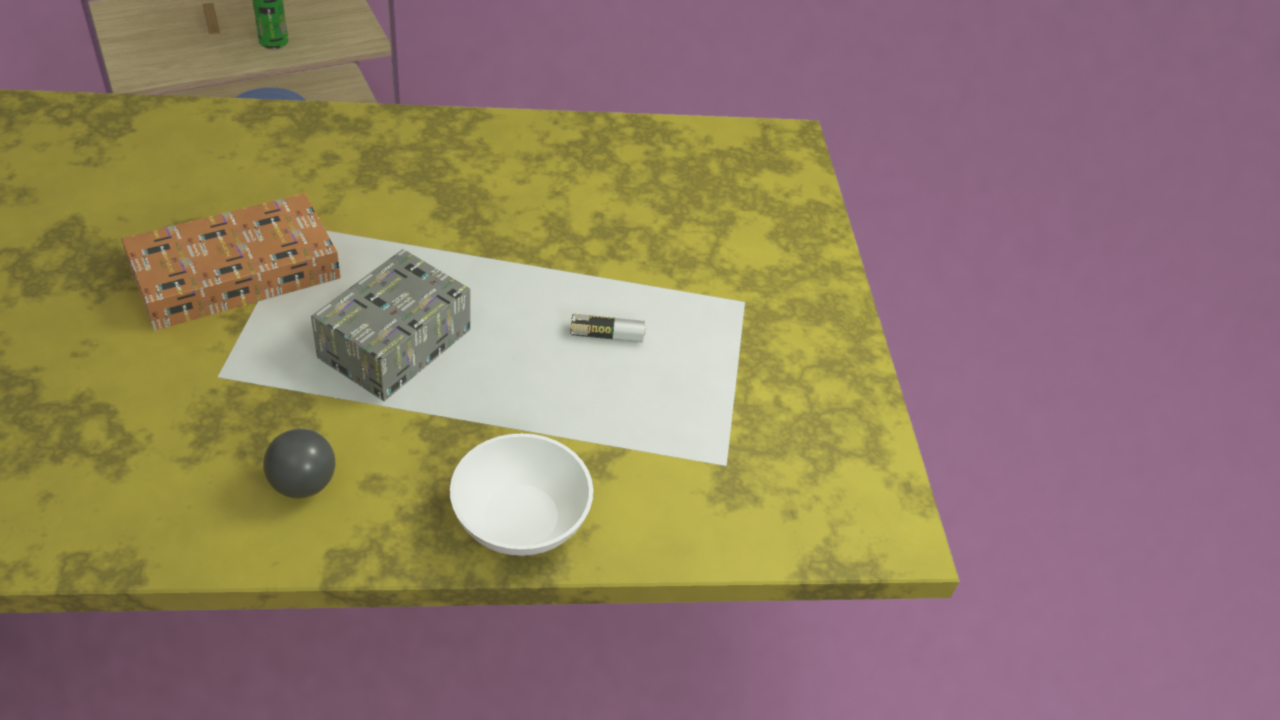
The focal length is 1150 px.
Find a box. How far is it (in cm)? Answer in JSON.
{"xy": [392, 323], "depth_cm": 101.7}
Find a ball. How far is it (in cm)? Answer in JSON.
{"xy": [299, 463], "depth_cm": 91.2}
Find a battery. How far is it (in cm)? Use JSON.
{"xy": [607, 328], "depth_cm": 109.3}
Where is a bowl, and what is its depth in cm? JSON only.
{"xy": [521, 493], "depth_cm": 97.1}
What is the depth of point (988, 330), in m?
2.155
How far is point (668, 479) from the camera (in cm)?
100.1
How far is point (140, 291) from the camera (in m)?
1.062
